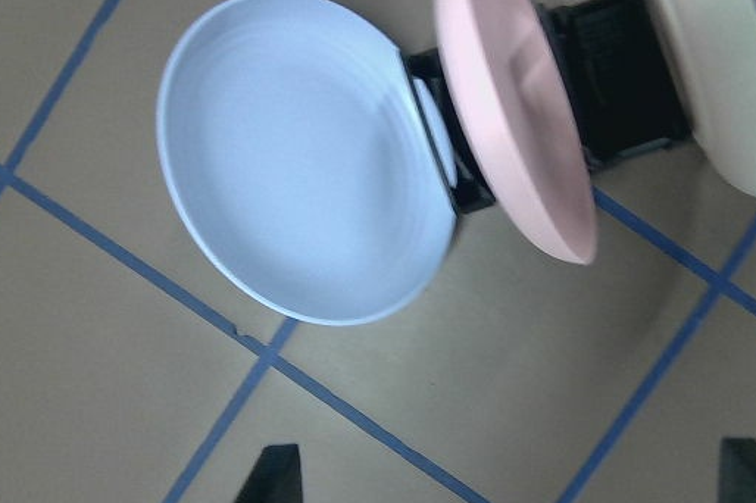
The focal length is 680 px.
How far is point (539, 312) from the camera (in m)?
0.508
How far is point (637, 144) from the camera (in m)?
0.469
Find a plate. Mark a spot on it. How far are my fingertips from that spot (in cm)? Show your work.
Where the fingertips would meet: pixel (505, 456), depth: about 16.0 cm
Plate: pixel (306, 187), depth: about 45.5 cm
Ahead = object depth - fingertip depth = 45.5 - 16.0 = 29.5 cm
Right of the fingertips: about -11.0 cm
Down from the fingertips: about -7.4 cm
Distance = sqrt(ahead^2 + right^2 + down^2) = sqrt(29.5^2 + (-11.0)^2 + (-7.4)^2) = 32.3 cm
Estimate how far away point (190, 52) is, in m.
0.390
